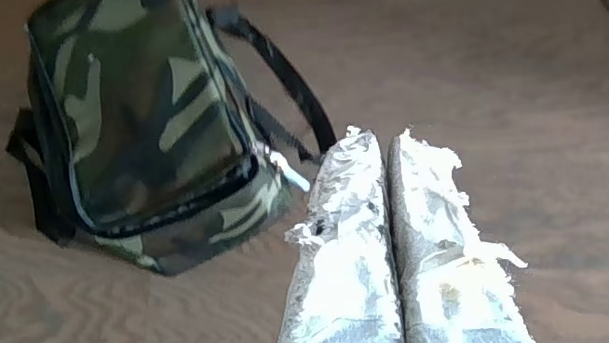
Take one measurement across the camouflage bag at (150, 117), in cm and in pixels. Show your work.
Real span: about 37.0 cm
Endpoints: (33, 198), (266, 39)
Apparent span = sqrt((266 - 33)^2 + (198 - 39)^2) = 282 px
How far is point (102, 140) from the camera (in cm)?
62.1
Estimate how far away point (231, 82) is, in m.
0.643
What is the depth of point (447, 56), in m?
0.806
